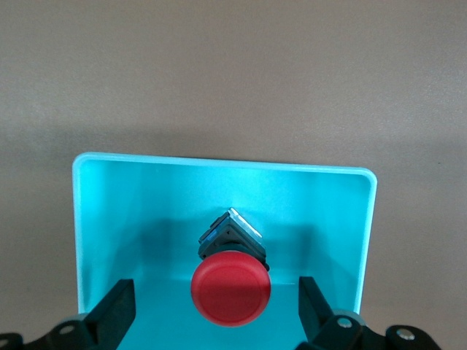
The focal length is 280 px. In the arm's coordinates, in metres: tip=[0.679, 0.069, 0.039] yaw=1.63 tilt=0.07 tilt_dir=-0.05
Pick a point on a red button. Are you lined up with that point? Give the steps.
Red button: at (230, 284)
Where the gripper would land: (218, 285)
Offset right in the image ≈ 0.009 m
Offset up in the image ≈ 0.016 m
Image right, in the arm's axes = (cos(yaw), sin(yaw)) = (cos(1.63), sin(1.63)) = (-0.059, 0.998)
Image up, in the arm's axes = (-sin(yaw), cos(yaw)) = (-0.998, -0.059)
Move = offset right × image right + offset up × image up = 0.009 × (-0.059, 0.998) + 0.016 × (-0.998, -0.059) = (-0.016, 0.008) m
Target = tip + move = (0.679, 0.069) + (-0.016, 0.008) = (0.663, 0.077) m
Length of the move = √((-0.016)² + 0.008²) = 0.018 m
Lined up (within 0.02 m)? 0.018 < 0.02, so yes
